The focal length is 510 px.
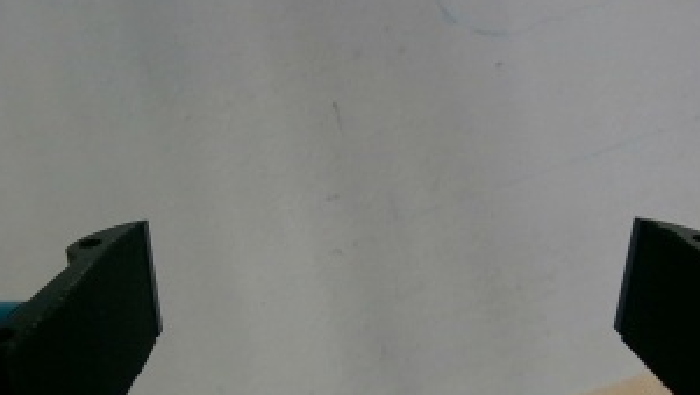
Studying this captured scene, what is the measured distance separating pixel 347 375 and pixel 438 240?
0.084m

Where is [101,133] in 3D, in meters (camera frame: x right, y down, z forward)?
(-0.120, -0.031, 0.239)

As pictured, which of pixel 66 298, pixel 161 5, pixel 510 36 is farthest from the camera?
pixel 510 36

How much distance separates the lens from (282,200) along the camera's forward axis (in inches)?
9.86

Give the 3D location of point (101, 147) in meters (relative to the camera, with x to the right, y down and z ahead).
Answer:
(-0.120, -0.024, 0.239)

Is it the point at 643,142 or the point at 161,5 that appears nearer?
the point at 161,5

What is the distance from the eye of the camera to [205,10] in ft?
0.790

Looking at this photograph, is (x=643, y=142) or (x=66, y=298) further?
(x=643, y=142)

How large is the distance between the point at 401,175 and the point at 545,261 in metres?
0.089

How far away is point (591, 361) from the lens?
0.273 metres

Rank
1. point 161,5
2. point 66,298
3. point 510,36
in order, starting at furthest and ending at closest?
point 510,36 > point 161,5 > point 66,298

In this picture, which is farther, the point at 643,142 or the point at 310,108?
the point at 643,142

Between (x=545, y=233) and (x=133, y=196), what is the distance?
0.687 ft

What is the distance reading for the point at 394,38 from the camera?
9.92 inches

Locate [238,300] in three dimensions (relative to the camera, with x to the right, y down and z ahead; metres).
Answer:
(-0.056, 0.052, 0.251)

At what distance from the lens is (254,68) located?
0.804ft

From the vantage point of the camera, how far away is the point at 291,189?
25.1 centimetres

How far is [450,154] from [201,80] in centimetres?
12.8

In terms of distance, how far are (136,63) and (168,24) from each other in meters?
0.024

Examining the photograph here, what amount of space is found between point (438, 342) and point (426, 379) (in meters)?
0.021

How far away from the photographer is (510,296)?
266 mm

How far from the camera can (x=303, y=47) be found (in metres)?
0.247

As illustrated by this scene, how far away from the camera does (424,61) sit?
0.254 metres
